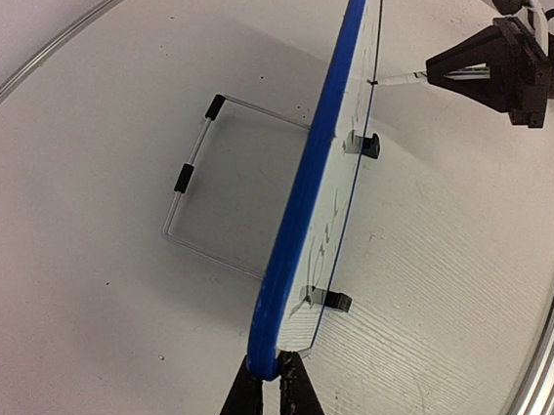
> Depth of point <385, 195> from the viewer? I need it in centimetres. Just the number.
31.9
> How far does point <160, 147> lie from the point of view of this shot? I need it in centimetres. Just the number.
31.4
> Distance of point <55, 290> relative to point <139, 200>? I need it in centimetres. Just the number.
12.1
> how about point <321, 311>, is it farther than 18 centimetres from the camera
yes
